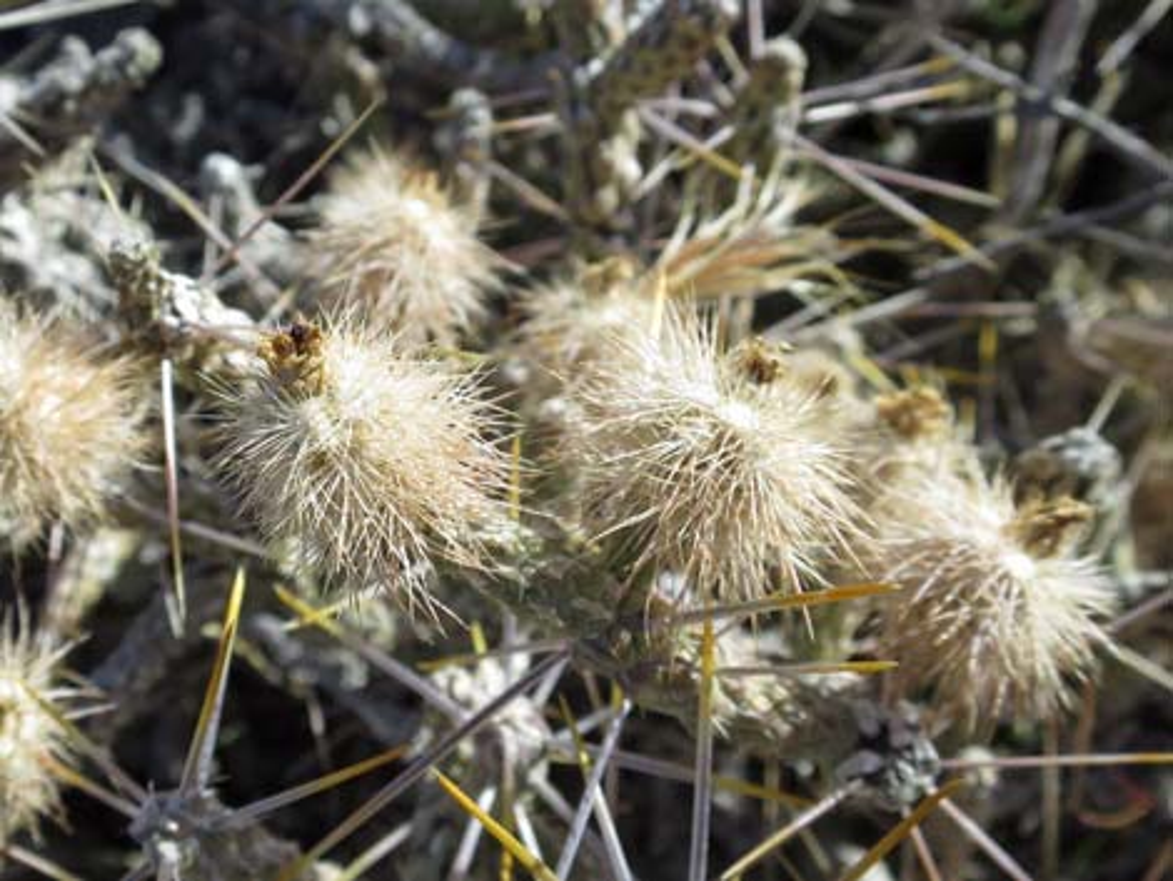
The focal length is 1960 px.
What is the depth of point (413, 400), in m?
0.135
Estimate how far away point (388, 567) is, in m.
0.135
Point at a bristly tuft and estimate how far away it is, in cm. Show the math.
Position in the image: (710, 460)
Edges: (592, 363), (844, 552)
Apparent span = √((844 − 592)² + (552 − 363)²) = 315 px
True span ≈ 2.2 cm
Depth = focal length × true span ÷ apparent span = 1960 × 2.2 ÷ 315 = 13.7 cm
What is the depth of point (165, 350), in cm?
15.2
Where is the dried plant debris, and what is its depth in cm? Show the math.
Position in the image: (365, 457)
Edges: (258, 378), (485, 560)
Apparent span = √((485 − 258)² + (560 − 378)²) = 291 px
True span ≈ 2.0 cm
Depth = focal length × true span ÷ apparent span = 1960 × 2.0 ÷ 291 = 13.5 cm
